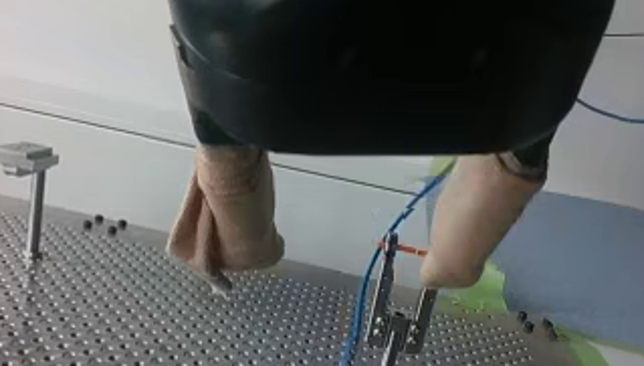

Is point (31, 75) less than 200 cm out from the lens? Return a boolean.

True

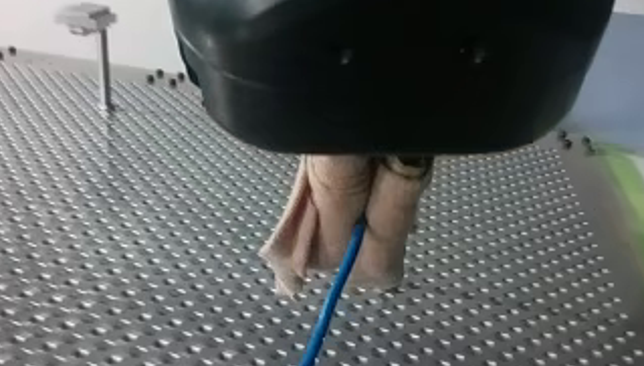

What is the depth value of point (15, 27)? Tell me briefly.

129.5 cm or so.

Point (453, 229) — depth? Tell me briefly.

The camera is 53.1 cm from point (453, 229).

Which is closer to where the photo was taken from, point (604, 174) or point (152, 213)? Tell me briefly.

Closer: point (152, 213)

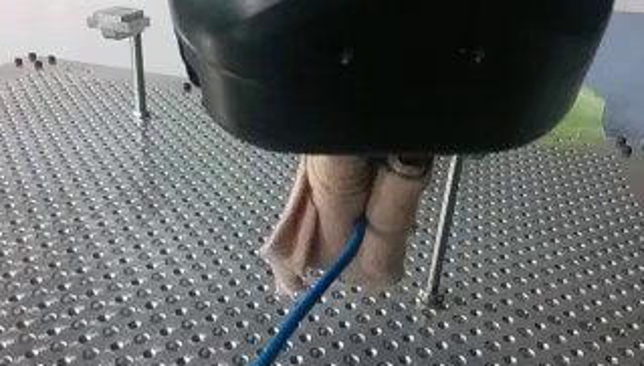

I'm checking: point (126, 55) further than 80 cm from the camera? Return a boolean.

True

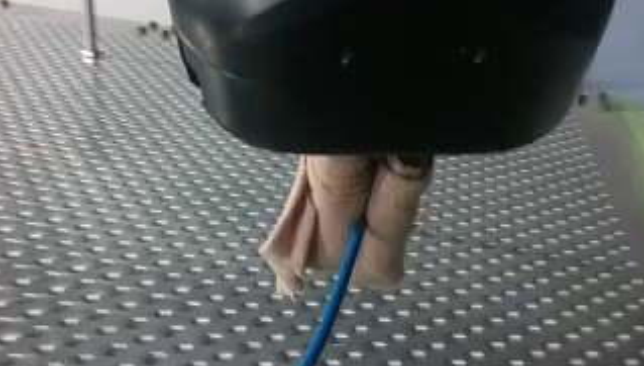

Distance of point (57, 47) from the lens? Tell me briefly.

I'd estimate 68.7 cm.

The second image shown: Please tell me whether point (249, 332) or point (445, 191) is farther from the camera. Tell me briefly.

Farther: point (445, 191)

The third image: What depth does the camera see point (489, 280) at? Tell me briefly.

It's roughly 43.4 cm from the lens.

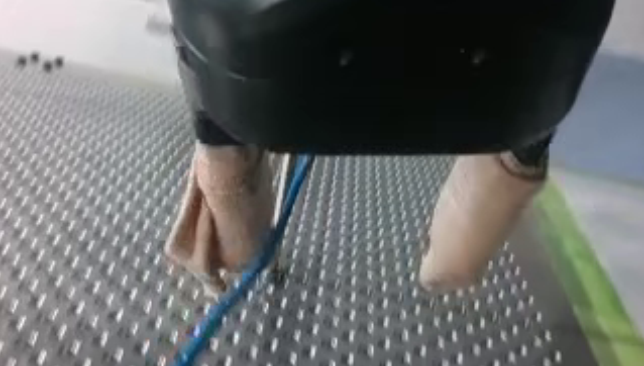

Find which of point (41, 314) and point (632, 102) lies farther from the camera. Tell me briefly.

Point (632, 102), it's more distant.

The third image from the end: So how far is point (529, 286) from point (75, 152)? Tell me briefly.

42.2 cm or so.

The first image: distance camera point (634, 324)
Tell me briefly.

Its depth is about 79.4 cm.

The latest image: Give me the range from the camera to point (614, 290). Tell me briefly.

I'd estimate 44.4 cm.

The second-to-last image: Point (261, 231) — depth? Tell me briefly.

That's 39.0 cm.

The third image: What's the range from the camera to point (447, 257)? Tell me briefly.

Roughly 45.7 cm from the viewpoint.

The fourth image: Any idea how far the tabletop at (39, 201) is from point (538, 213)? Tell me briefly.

Straight line: 34.7 cm.

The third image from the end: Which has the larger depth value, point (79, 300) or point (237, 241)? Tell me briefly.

It would be point (237, 241).

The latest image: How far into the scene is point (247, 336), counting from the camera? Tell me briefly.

Its depth is about 31.3 cm.

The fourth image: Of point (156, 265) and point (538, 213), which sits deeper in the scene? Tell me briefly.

I think point (538, 213).

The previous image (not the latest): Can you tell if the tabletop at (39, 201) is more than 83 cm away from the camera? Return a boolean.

False

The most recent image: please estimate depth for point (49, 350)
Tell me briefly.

The depth is 27.7 cm.

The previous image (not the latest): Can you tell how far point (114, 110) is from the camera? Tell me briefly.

It's about 54.6 cm away.

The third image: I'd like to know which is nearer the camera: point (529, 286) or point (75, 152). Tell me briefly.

Closer: point (529, 286)

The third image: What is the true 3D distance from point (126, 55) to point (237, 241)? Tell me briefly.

It comes to 95.9 cm.

